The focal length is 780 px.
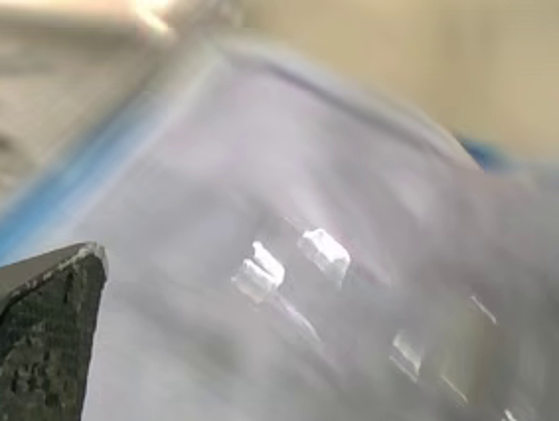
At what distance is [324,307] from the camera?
6.95 inches

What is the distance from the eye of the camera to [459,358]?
0.161m

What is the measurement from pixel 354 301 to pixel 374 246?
0.066ft

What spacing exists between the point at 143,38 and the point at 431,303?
0.173m

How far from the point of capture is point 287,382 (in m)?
0.160

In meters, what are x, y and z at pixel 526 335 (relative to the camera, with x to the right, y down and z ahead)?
(0.052, 0.026, 0.165)

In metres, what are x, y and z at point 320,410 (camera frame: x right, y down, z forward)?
(0.008, 0.039, 0.154)

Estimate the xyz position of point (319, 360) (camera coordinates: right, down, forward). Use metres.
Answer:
(0.008, 0.031, 0.164)

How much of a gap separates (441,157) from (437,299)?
6.1 cm

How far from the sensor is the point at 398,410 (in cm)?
15.3

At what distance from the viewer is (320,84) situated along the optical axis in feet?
0.863

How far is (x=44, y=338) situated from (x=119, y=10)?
0.265 meters

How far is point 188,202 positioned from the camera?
0.687 ft

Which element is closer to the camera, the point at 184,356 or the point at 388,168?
the point at 184,356

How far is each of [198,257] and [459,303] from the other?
0.206 ft

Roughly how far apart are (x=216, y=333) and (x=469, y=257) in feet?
0.205

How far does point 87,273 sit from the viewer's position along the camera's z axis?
0.321 feet

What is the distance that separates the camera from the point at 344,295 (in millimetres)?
179

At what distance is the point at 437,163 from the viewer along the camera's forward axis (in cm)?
22.1
